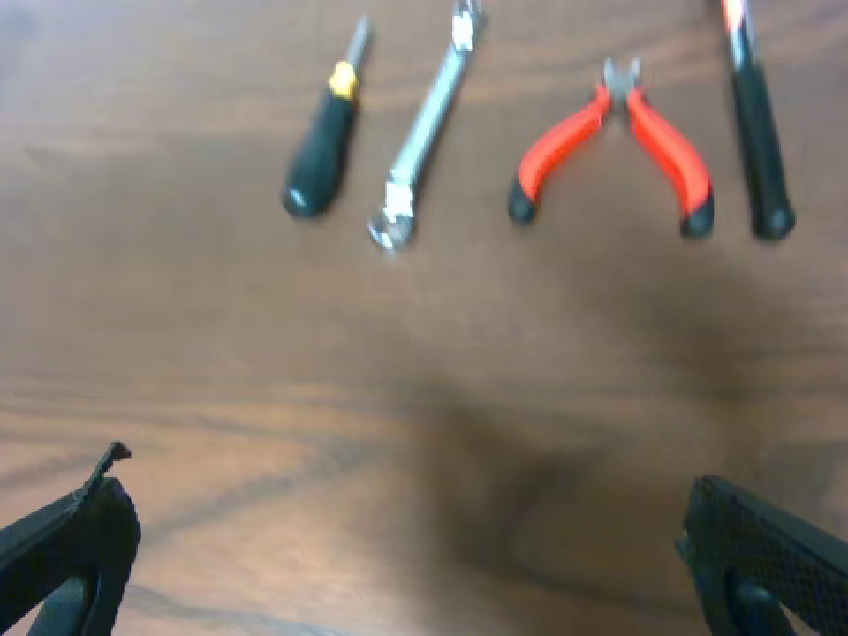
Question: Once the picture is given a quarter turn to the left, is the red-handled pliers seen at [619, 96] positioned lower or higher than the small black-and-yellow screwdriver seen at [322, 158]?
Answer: Higher.

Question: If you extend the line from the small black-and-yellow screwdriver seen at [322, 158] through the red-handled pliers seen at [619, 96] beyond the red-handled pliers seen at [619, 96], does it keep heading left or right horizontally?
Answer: Right.

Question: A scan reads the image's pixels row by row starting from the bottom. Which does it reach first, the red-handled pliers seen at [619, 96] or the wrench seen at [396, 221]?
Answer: The wrench.

